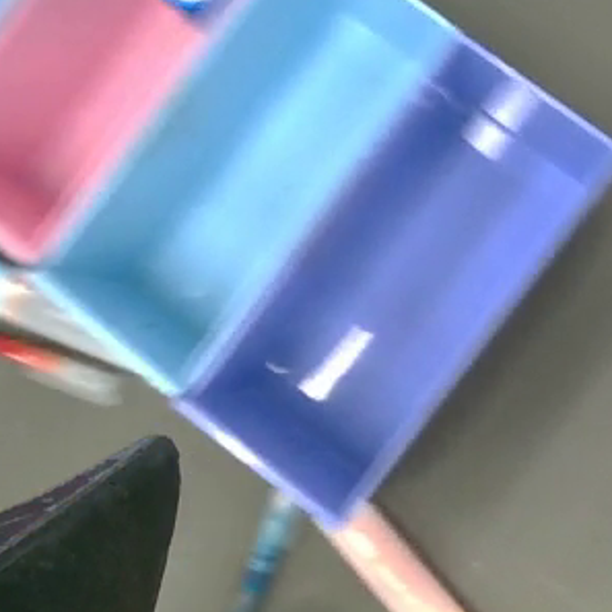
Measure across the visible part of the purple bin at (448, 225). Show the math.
Physical size ≈ 16.7 cm
Edges: (257, 468), (547, 97)
Apparent size = √((547 - 257)² + (468 - 97)²) = 471 px
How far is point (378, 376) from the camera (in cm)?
35.4
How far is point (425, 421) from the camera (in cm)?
35.3
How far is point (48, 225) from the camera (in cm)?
34.9
